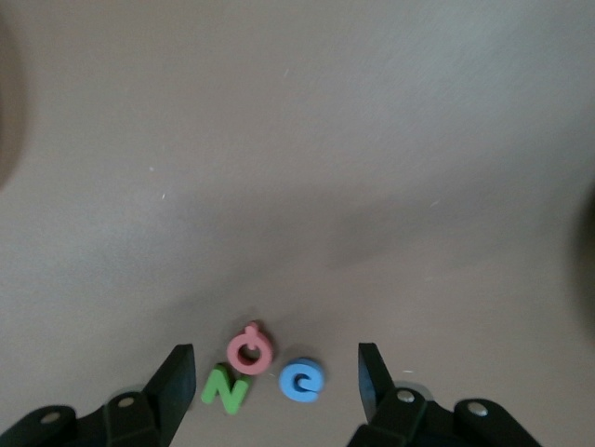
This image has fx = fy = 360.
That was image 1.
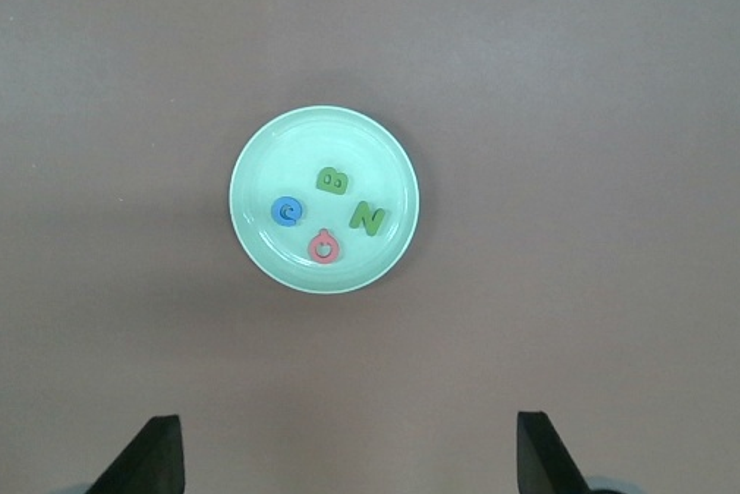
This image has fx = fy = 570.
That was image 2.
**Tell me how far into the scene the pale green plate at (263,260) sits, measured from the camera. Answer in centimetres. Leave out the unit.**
61.1

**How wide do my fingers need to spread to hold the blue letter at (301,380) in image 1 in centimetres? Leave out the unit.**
3.3

